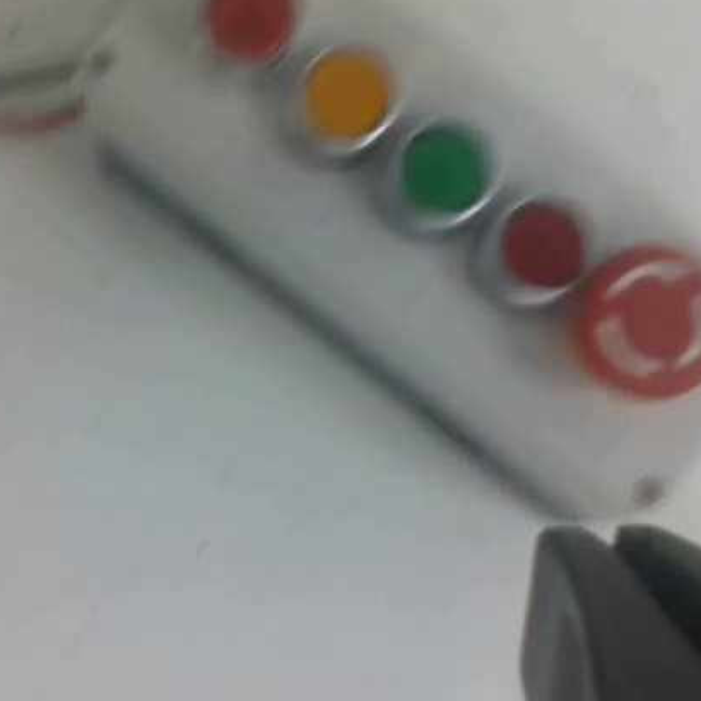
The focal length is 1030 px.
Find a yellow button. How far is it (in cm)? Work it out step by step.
Pixel: (347, 84)
Opposite edges: (348, 50), (348, 139)
Size in pixels = 139 - 50 = 89 px
Real size: about 2.5 cm
Depth = focal length * real size / size in pixels = 1030 * 2.5 / 89 = 28.9 cm
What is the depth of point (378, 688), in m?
0.33
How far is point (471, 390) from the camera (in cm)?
28.2
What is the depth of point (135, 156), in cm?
30.1
